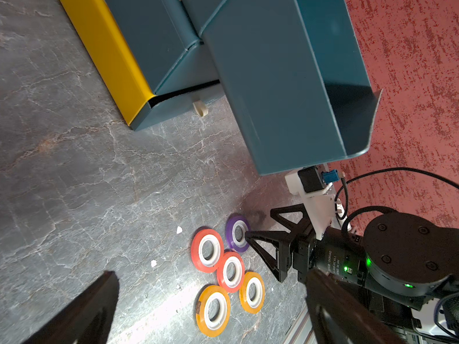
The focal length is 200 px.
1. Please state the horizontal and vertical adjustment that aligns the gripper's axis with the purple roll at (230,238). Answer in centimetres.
right 2.9, then down 14.1
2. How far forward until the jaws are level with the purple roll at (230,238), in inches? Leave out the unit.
6.6
